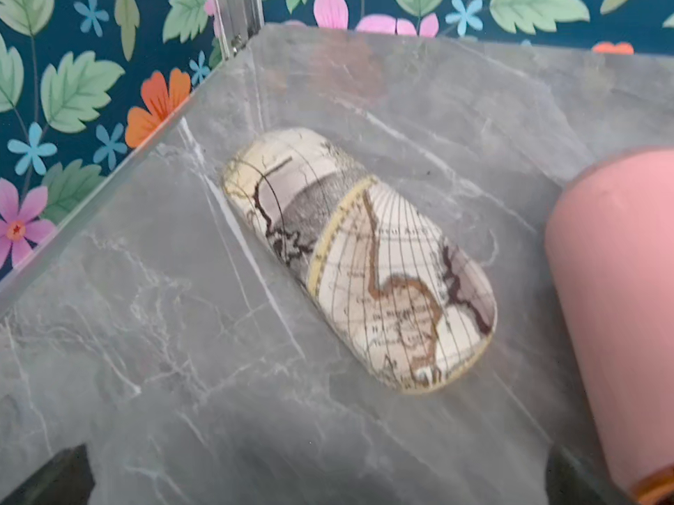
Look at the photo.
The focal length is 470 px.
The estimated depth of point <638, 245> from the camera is 15.7 cm.
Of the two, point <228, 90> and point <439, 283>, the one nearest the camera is point <439, 283>.
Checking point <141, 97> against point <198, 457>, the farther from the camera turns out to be point <141, 97>.
